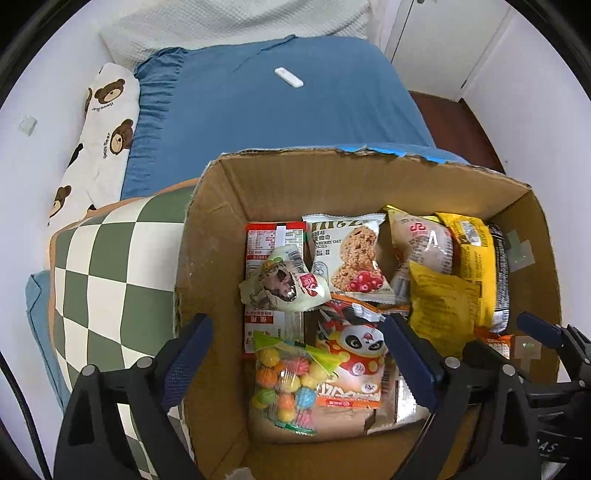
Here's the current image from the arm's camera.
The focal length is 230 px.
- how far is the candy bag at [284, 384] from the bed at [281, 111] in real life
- 0.807 m
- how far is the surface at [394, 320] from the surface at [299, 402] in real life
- 0.117 m
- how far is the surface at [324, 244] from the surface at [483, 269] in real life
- 0.177 m
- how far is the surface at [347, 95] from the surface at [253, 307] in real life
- 0.863 m
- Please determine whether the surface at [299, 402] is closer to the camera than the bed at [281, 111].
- Yep
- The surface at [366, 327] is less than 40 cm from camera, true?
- Yep
